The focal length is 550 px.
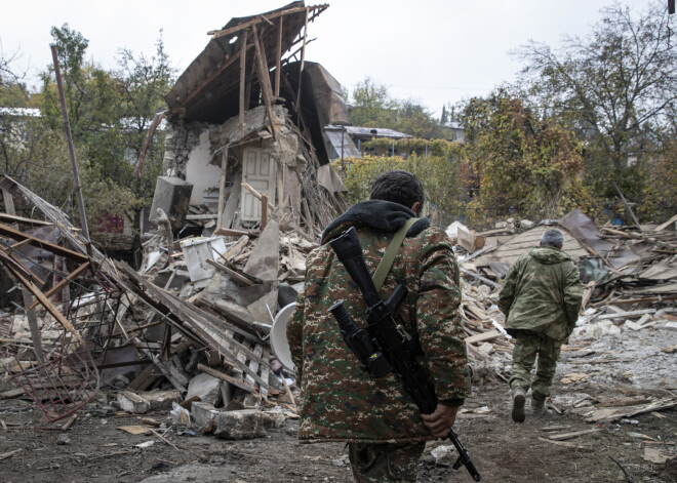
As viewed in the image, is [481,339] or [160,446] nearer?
[160,446]

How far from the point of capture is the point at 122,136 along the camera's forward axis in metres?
24.1

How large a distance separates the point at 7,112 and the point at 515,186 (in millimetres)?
16257

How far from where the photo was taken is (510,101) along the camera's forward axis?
18.6m

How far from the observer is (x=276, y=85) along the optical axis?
46.1 feet

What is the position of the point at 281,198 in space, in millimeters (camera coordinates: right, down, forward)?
(-1586, -1201, 15367)

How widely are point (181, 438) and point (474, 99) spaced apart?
17.0 metres

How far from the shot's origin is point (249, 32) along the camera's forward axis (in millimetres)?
13336

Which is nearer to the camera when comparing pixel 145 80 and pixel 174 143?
pixel 174 143

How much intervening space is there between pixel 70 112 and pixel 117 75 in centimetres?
291

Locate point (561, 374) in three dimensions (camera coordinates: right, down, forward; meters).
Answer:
(3.13, 1.87, 7.75)

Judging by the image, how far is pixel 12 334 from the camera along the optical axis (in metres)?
10.1

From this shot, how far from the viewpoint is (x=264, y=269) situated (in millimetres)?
8219

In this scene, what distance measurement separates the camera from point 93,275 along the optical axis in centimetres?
574

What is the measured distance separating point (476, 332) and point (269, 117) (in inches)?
301

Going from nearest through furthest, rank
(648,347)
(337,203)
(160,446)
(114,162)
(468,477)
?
1. (468,477)
2. (160,446)
3. (648,347)
4. (337,203)
5. (114,162)

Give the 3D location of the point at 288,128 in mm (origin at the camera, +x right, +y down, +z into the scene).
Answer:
(-1460, -3312, 16188)

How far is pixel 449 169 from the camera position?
92.9 feet

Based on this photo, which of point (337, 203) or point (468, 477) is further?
point (337, 203)

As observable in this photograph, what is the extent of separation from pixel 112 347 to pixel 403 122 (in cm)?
5345

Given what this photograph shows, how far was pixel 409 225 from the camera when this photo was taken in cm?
232

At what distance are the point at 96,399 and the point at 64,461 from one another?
1.88 meters

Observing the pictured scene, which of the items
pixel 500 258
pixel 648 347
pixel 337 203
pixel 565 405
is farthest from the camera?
pixel 337 203
